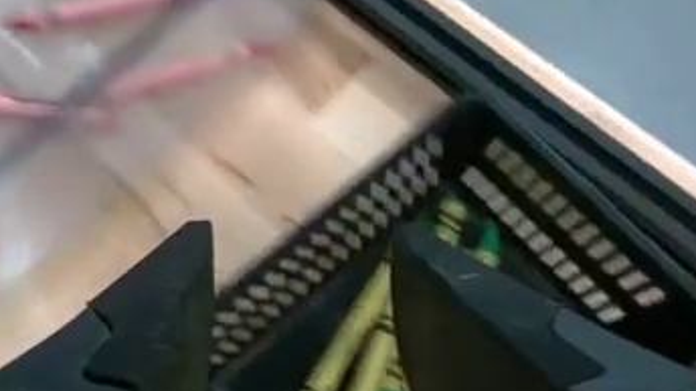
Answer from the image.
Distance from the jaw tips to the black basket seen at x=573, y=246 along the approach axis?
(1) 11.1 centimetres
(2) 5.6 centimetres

(1) 11.1 centimetres

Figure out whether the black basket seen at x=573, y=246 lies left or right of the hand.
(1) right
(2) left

(1) right

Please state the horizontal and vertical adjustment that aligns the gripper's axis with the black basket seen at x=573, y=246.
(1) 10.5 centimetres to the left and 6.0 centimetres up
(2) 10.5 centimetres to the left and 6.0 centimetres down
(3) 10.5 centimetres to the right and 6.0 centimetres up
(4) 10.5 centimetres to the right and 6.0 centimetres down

(4) 10.5 centimetres to the right and 6.0 centimetres down

